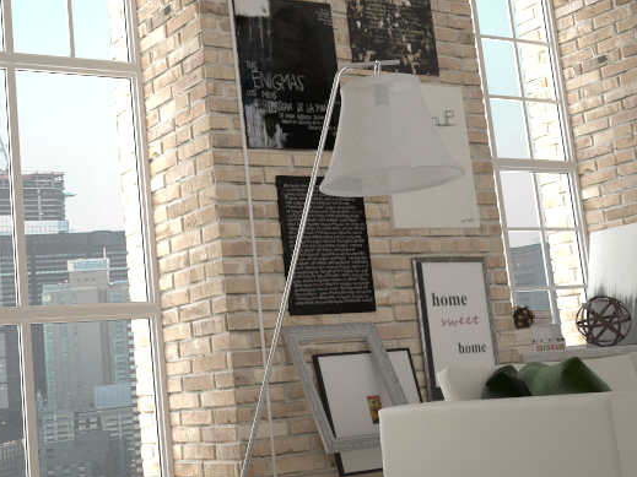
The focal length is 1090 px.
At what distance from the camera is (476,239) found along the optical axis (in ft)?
19.6

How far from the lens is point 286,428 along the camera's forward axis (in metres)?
5.08

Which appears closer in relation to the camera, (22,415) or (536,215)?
(22,415)

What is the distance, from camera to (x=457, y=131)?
236 inches

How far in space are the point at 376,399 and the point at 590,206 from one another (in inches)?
110

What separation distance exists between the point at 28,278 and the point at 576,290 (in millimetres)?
3770

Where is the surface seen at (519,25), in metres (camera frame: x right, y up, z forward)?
(1.35, 1.45, 7.52)

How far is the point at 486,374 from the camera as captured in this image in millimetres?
4116

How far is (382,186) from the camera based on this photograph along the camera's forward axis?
3662 millimetres

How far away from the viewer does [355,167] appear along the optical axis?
328 cm

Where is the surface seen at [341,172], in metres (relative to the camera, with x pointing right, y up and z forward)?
(0.07, 0.20, 3.30)

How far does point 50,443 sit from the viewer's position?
513 centimetres

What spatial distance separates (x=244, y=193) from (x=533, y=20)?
10.8 feet

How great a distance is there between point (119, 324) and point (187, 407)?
54cm

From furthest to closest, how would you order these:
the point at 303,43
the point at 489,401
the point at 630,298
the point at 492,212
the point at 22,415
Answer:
the point at 630,298
the point at 492,212
the point at 303,43
the point at 22,415
the point at 489,401

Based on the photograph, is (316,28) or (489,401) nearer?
(489,401)

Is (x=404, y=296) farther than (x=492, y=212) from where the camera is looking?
No

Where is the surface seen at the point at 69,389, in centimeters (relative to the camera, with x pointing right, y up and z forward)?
(-120, -73, 522)

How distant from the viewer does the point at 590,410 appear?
329 cm

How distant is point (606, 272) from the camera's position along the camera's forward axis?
7.19 meters

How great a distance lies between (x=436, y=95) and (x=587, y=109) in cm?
189

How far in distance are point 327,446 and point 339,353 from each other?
562 mm

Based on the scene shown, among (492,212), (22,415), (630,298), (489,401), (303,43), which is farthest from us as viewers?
(630,298)
